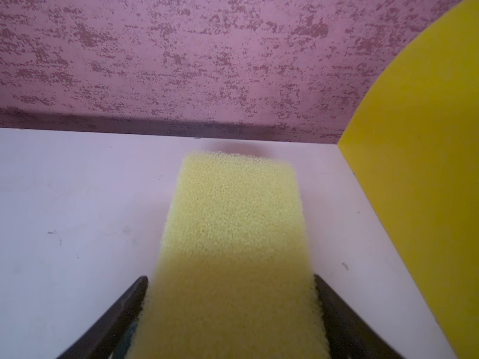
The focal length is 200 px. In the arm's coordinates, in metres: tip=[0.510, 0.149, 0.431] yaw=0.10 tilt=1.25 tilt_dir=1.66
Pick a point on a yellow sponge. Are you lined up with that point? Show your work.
Yellow sponge: at (230, 303)
Where the gripper would land if lowered straight down: (223, 289)
Error right in the image: about 0.002 m
Error up in the image: about -0.009 m
Image right, in the arm's axes = (cos(yaw), sin(yaw)) = (cos(0.10), sin(0.10)) = (0.995, 0.100)
Image up, in the arm's axes = (-sin(yaw), cos(yaw)) = (-0.100, 0.995)
Move = error right * image right + error up * image up = 0.002 * (0.995, 0.100) + (-0.009) * (-0.100, 0.995) = (0.003, -0.009) m
Target = tip + move = (0.510, 0.149) + (0.003, -0.009) = (0.513, 0.140) m
Length of the move = sqrt(0.003^2 + (-0.009)^2) = 0.009 m
Lined up (within 0.02 m)? 0.009 < 0.02, so yes
